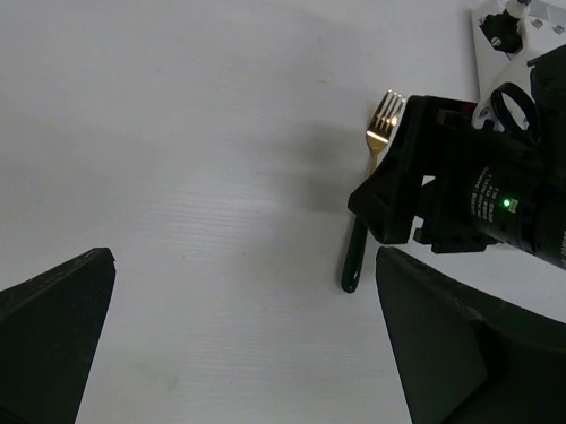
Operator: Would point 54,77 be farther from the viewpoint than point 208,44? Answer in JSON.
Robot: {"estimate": false}
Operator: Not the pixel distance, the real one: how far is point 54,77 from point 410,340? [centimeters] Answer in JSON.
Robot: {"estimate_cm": 31.5}
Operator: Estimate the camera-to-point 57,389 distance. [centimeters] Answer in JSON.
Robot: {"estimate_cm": 10.7}
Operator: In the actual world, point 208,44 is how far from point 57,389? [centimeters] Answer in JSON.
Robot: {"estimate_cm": 32.6}
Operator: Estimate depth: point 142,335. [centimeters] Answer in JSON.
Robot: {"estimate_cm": 30.3}
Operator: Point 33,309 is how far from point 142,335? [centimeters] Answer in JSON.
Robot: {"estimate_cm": 22.1}
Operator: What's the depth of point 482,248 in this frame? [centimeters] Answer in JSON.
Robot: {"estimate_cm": 31.1}
